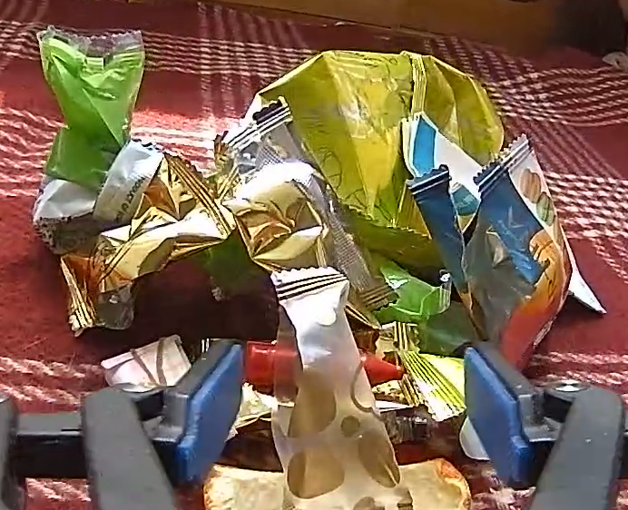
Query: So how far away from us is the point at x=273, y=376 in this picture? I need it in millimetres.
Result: The distance between the lens and the point at x=273, y=376 is 194 mm.
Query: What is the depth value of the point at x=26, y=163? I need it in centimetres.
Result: Seen from the camera, the point at x=26, y=163 lies at a depth of 28.9 cm.
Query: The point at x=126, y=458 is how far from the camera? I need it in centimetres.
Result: The range from the camera to the point at x=126, y=458 is 8.2 cm.
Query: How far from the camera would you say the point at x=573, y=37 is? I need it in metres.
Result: The distance from the camera to the point at x=573, y=37 is 0.636 m.
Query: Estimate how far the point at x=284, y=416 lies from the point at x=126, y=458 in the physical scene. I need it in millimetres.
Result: The estimated distance from the point at x=284, y=416 to the point at x=126, y=458 is 97 mm.
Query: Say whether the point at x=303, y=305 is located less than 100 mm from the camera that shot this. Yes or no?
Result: No
